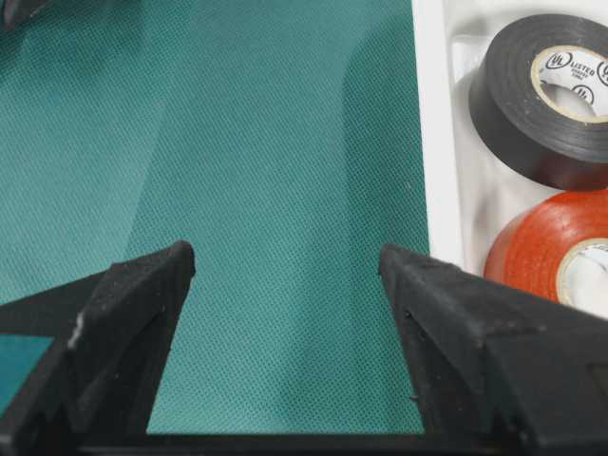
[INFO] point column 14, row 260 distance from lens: 0.220 m
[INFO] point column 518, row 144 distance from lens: 0.217 m
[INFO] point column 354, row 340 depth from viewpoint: 0.226 m
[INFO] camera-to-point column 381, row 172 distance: 0.242 m
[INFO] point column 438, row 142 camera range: 0.201 m
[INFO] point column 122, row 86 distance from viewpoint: 0.239 m
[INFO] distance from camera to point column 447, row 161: 0.200 m
